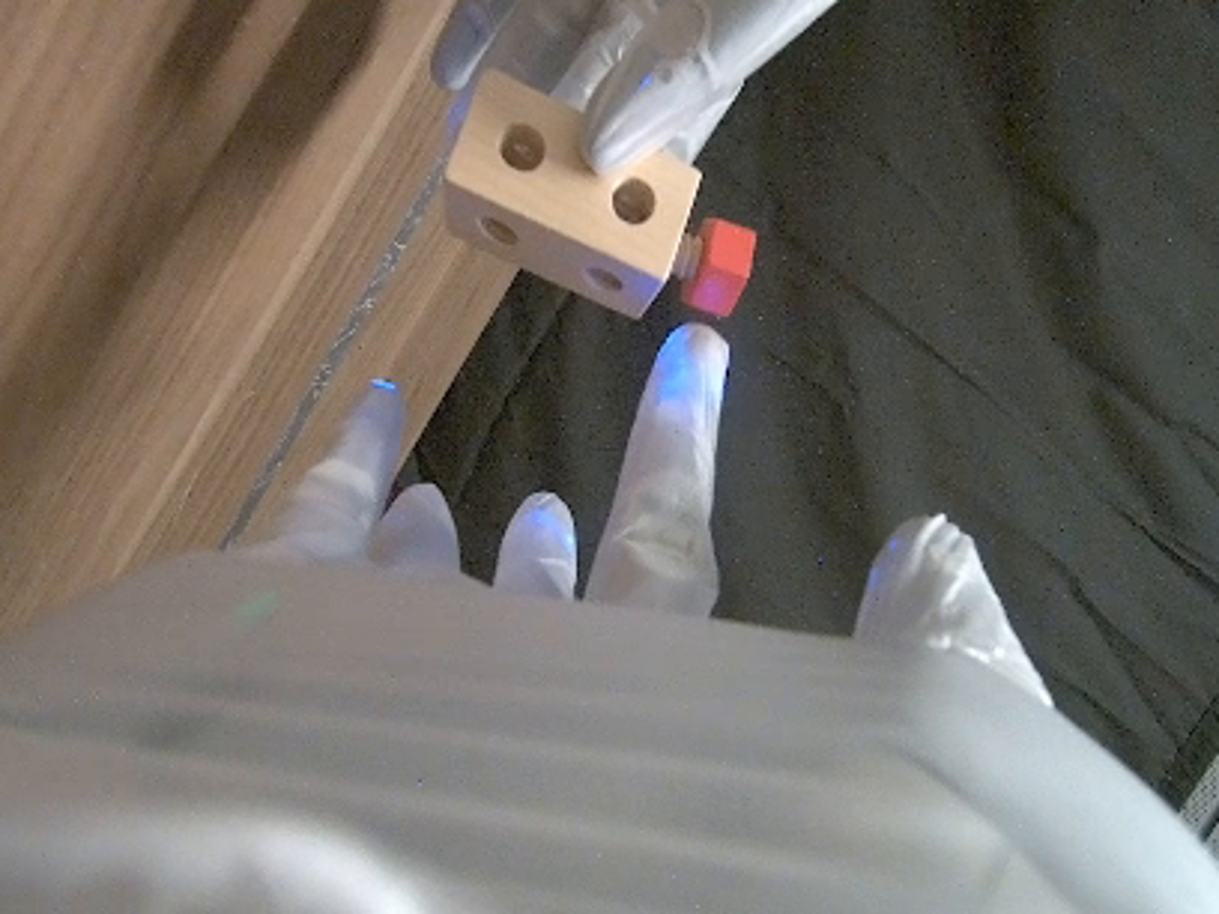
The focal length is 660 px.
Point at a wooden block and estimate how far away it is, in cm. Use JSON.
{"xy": [584, 228], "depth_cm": 16.6}
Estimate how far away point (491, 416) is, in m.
0.637
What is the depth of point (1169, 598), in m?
0.652
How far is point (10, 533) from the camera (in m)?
0.232
